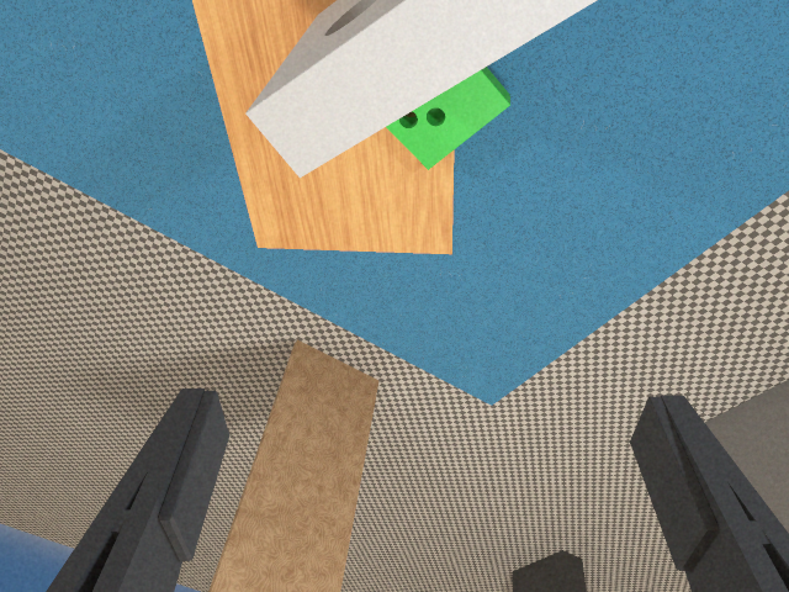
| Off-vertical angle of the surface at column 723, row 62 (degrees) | 90 |
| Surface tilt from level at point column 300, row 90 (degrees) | 0 |
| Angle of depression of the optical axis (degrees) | 47 |
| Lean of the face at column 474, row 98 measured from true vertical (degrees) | 90 |
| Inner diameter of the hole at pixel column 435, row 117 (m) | 0.02 |
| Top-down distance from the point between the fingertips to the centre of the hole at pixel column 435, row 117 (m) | 0.14 |
